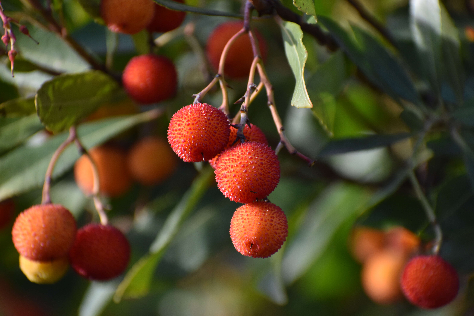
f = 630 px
Q1. Depth order question: does the fruit stem located at column 94, row 184 come after the cluster of fruit located at column 234, row 174 going away from the camera?
A1. yes

Q2. Depth order question: does the elongated green leaf located at column 163, row 240 come after the textured orange fruit located at column 44, row 232 going away from the camera?
A2. yes

Q3. Depth order question: does the surface at column 125, row 53 come after the surface at column 11, row 132 going away from the camera?
A3. yes

